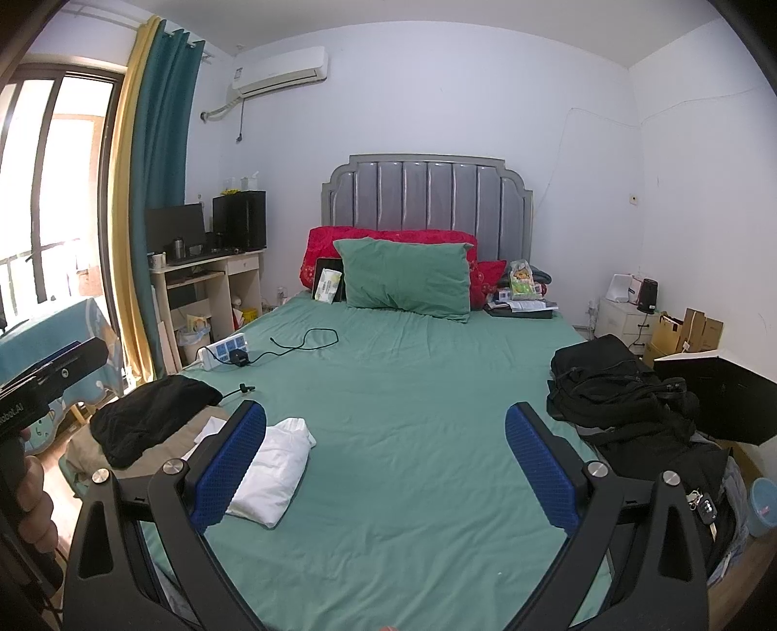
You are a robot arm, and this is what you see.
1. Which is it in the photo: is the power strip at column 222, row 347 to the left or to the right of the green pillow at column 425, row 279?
Left.
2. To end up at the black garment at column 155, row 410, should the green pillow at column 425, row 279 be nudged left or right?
Left.
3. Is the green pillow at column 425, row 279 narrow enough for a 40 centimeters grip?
Yes.
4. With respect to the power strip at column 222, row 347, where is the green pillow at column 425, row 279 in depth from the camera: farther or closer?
Farther.
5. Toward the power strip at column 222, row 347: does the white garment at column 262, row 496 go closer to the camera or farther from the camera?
Farther.
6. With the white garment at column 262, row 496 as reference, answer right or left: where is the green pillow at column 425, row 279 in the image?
Right.
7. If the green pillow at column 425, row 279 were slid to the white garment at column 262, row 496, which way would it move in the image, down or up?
Down.
